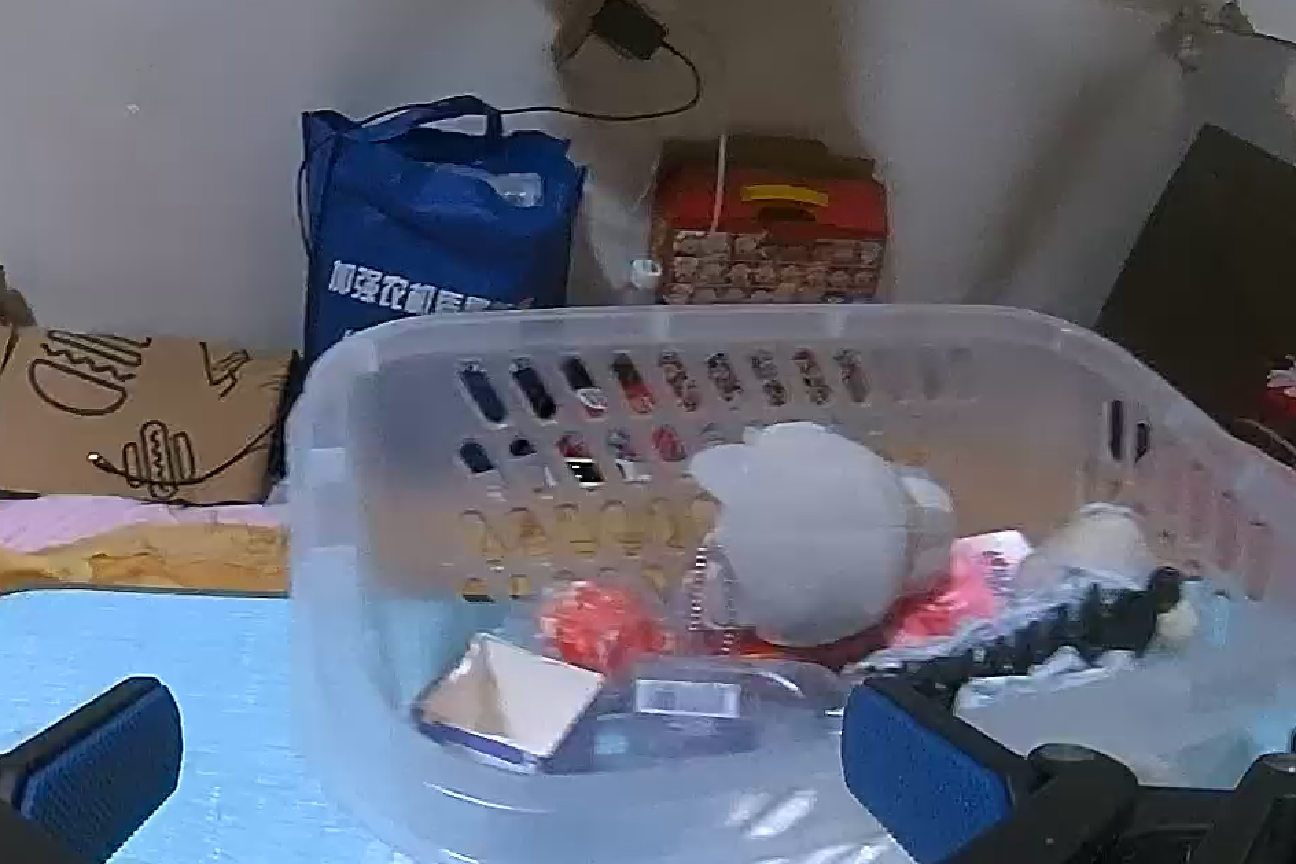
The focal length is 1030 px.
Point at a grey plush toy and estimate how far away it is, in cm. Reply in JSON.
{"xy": [813, 539], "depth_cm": 31.0}
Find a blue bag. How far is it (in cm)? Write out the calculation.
Location: (435, 236)
Endpoints: (306, 236), (577, 206)
Span in the image = sqrt((577 - 306)^2 + (236 - 206)^2) = 273 px
Real span ≈ 25.8 cm
Distance = focal length * real span / span in the image = 1030 * 25.8 / 273 = 97.3 cm
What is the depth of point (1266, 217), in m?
0.966
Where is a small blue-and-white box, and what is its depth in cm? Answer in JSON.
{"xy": [511, 703], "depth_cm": 27.3}
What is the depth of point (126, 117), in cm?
93.4
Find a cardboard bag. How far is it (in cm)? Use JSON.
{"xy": [133, 415], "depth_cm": 100.1}
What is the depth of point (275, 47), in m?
0.926
